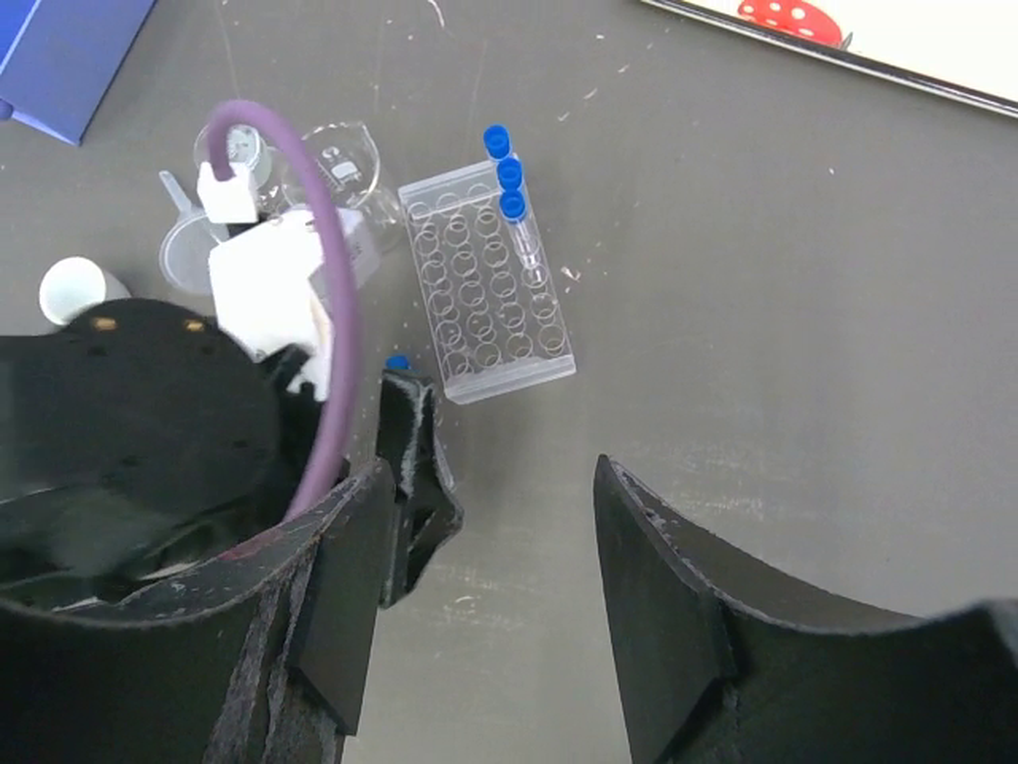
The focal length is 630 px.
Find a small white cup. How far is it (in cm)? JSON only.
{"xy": [75, 285], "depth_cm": 39.6}
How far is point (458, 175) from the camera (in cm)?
39.7
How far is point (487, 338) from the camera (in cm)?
38.8
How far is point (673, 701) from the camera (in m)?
0.081
